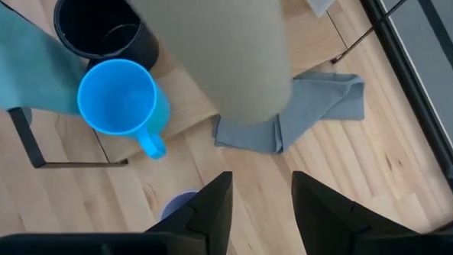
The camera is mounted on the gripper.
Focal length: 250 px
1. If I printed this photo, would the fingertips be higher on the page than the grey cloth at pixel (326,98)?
no
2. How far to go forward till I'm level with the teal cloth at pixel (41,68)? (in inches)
about 7.0 in
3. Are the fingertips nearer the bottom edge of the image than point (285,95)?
yes
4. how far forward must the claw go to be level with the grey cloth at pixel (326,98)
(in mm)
about 317 mm
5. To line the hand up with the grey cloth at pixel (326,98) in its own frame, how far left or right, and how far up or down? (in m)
0.128 m right, 0.028 m down
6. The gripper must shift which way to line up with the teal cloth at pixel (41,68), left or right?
left
